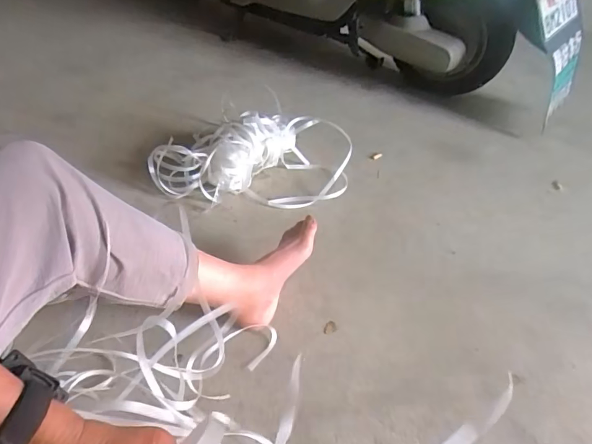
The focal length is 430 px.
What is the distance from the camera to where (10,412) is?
12.12 inches

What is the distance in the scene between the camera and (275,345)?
2.282ft

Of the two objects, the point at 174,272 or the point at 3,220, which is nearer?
the point at 3,220

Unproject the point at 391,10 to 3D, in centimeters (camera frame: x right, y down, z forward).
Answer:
(27.1, -62.2, 133.0)

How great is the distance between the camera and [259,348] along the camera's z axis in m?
0.676

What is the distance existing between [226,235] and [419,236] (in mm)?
398

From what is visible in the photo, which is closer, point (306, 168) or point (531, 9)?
point (306, 168)

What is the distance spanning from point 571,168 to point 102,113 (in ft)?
4.330

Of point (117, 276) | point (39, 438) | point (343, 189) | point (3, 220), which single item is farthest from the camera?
point (343, 189)

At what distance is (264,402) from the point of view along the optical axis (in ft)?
1.966

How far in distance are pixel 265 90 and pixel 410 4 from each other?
461 millimetres

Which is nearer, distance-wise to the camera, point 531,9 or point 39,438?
point 39,438

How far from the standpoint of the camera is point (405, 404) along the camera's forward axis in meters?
0.649

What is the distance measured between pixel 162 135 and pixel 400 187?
61.2 cm

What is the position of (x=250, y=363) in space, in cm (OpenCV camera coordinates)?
(-7.0, 21.3, 64.8)

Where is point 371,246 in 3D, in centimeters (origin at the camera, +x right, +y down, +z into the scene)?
(14.7, 5.0, 89.5)

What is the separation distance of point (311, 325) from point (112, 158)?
2.140 feet

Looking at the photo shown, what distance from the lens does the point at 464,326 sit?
0.768 metres

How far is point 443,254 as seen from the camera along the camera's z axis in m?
0.910

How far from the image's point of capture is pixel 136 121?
3.884ft

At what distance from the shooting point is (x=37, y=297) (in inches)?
15.92

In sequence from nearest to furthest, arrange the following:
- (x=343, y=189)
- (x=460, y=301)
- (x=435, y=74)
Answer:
1. (x=460, y=301)
2. (x=343, y=189)
3. (x=435, y=74)

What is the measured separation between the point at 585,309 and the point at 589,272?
0.109 metres
